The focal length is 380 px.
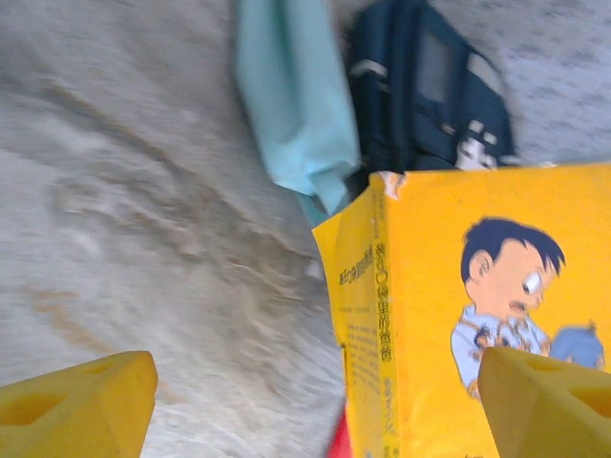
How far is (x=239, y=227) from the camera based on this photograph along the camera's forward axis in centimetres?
30.6

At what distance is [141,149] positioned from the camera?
0.253 metres

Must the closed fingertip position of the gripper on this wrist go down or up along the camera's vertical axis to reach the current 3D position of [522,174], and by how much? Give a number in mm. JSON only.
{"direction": "up", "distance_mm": 65}

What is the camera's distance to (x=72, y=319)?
0.218 metres

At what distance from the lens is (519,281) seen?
0.633 feet

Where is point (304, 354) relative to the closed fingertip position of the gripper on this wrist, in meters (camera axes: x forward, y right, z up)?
(0.256, -0.007, -0.081)

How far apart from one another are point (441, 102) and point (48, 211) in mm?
437

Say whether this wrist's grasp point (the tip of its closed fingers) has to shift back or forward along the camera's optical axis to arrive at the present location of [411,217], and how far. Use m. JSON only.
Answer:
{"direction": "forward", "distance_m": 0.102}

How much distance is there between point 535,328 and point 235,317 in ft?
0.678

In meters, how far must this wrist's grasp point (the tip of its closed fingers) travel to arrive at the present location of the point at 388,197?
0.121

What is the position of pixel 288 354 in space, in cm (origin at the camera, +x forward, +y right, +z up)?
(33.5, -1.9, -11.2)

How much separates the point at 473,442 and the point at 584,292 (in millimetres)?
96

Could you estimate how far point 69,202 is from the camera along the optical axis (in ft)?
0.723

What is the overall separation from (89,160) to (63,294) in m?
0.082

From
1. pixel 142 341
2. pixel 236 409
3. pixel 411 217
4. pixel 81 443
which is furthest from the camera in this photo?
pixel 236 409

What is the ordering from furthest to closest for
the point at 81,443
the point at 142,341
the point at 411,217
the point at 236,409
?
the point at 236,409 → the point at 142,341 → the point at 411,217 → the point at 81,443

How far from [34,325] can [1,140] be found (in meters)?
0.102

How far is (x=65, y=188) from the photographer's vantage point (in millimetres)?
220

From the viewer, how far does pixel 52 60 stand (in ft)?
0.718

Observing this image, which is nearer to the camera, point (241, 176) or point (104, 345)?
point (104, 345)

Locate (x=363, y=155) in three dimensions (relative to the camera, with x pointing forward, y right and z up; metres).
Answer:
(0.376, 0.053, 0.075)

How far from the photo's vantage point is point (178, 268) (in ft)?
0.874

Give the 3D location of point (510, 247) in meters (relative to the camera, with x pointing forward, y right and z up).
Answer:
(0.195, 0.105, -0.009)

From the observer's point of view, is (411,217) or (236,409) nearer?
(411,217)

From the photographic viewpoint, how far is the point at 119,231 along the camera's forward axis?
0.787ft

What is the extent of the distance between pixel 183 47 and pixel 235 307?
8.05 inches

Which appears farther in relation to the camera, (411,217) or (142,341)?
(142,341)
